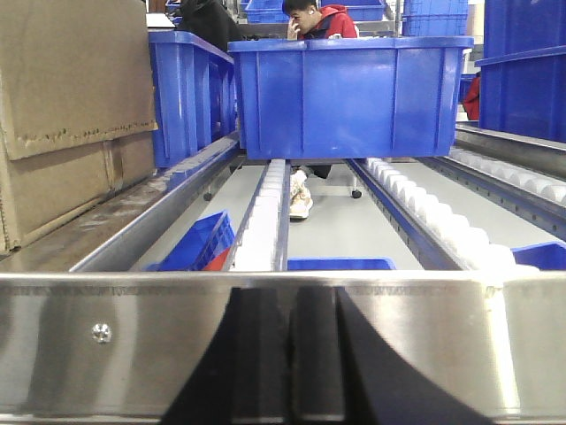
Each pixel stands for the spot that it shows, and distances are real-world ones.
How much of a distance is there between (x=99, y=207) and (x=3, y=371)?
19.5 cm

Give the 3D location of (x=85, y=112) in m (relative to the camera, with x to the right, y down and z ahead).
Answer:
(-0.154, -0.067, 0.345)

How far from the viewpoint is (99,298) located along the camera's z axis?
0.639 feet

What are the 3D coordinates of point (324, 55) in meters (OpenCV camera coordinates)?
(0.060, -0.206, 0.632)

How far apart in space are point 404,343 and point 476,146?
698mm

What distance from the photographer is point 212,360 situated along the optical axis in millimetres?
85

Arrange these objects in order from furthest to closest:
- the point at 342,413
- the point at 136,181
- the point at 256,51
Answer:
the point at 256,51, the point at 136,181, the point at 342,413

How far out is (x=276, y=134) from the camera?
673 mm

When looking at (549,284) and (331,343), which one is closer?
(331,343)

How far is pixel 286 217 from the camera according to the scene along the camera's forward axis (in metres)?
0.402

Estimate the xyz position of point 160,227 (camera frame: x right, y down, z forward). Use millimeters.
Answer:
(-103, 25, 371)

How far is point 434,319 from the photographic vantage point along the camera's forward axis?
0.626 feet

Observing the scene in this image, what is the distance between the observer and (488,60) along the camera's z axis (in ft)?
3.142

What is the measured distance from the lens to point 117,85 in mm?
403

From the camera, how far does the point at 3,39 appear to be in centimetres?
25.1

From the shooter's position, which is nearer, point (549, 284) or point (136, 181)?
point (549, 284)

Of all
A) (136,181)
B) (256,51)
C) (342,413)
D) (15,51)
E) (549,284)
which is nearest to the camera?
(342,413)

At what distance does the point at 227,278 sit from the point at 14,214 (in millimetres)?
160

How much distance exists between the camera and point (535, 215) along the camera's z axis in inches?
17.98

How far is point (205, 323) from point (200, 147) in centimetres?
51.0

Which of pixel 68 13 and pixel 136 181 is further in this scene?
pixel 136 181

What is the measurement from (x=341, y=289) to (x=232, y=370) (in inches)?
1.81

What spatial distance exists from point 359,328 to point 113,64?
1.225ft
